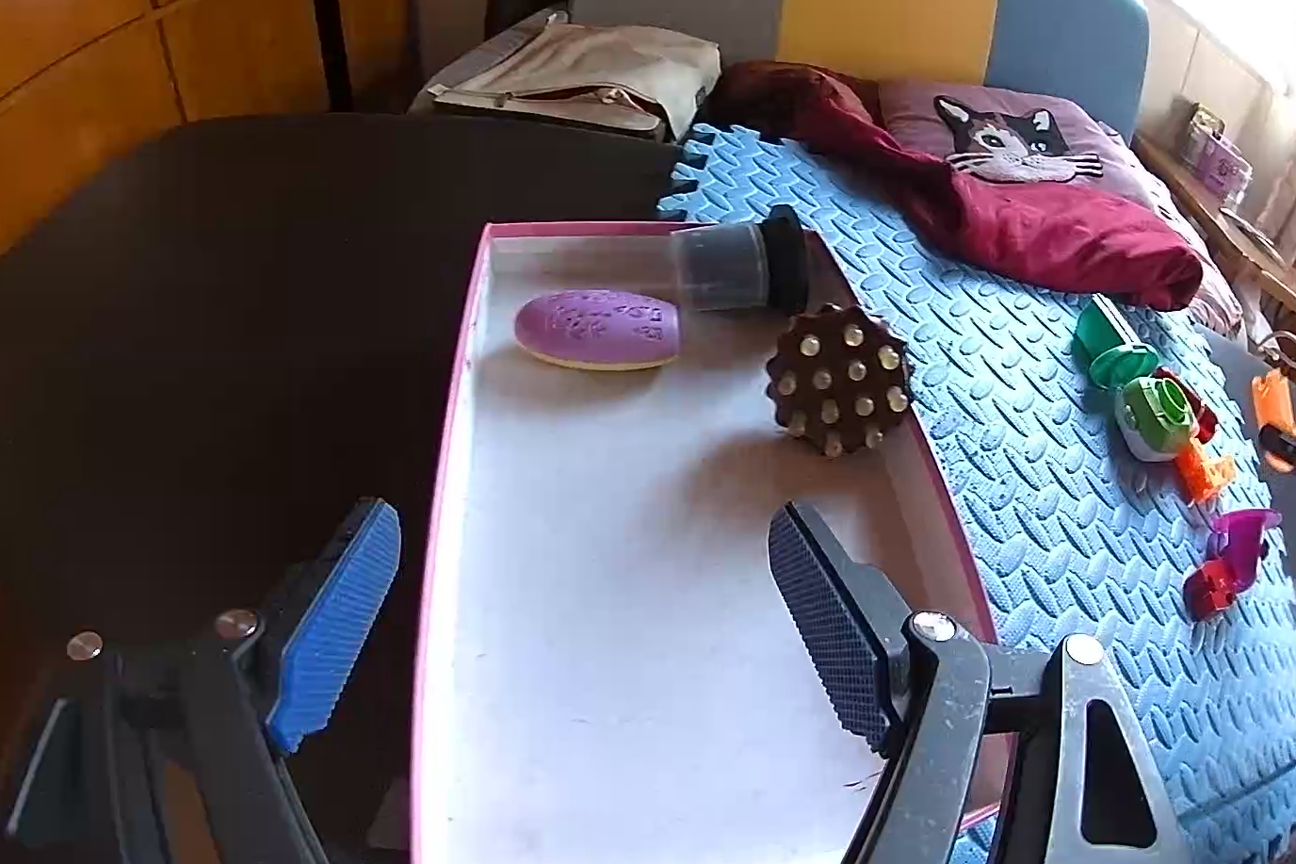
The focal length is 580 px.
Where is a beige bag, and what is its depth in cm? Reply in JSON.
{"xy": [587, 86], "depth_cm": 57.4}
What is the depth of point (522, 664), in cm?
17.3
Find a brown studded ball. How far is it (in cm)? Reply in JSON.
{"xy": [839, 382], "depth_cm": 21.4}
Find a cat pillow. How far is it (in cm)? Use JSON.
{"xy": [1010, 141], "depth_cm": 61.4}
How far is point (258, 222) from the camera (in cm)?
40.5
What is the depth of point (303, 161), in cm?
48.0
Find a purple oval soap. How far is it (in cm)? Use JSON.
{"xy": [599, 328], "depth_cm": 25.1}
